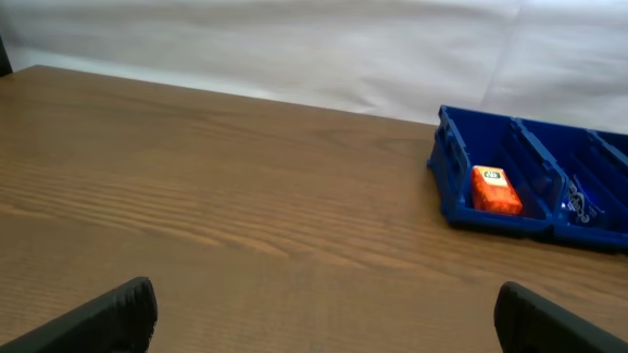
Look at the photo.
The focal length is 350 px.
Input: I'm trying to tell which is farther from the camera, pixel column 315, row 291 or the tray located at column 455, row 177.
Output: the tray located at column 455, row 177
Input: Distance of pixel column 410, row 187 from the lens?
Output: 43.9 cm
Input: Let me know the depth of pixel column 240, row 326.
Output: 26.4 cm
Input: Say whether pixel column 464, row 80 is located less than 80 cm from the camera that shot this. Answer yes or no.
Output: yes
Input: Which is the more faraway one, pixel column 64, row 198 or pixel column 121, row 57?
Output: pixel column 121, row 57
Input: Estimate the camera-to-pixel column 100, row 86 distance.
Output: 59.0 cm
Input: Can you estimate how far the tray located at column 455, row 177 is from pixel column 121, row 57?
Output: 57.0 cm
